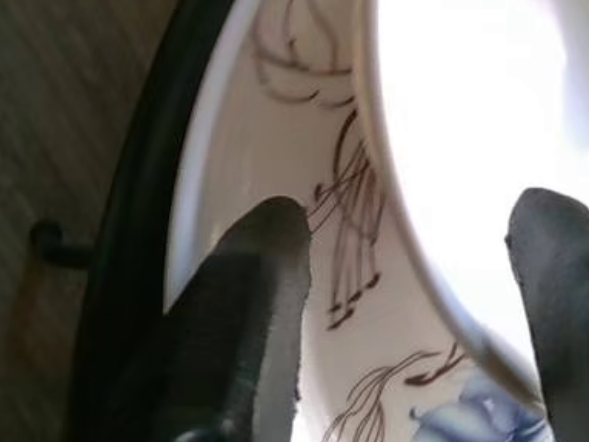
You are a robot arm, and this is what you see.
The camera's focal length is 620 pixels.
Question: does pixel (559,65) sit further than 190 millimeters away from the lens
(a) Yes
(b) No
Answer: (b) No

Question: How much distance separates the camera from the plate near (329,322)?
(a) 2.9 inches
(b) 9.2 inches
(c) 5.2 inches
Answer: (c) 5.2 inches

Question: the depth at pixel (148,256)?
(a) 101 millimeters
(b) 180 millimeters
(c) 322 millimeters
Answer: (a) 101 millimeters

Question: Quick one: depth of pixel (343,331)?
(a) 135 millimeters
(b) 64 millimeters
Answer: (a) 135 millimeters

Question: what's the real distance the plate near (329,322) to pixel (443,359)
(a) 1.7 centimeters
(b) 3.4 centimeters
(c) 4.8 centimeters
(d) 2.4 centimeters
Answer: (b) 3.4 centimeters

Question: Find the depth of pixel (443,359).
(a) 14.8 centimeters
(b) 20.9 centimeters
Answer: (a) 14.8 centimeters

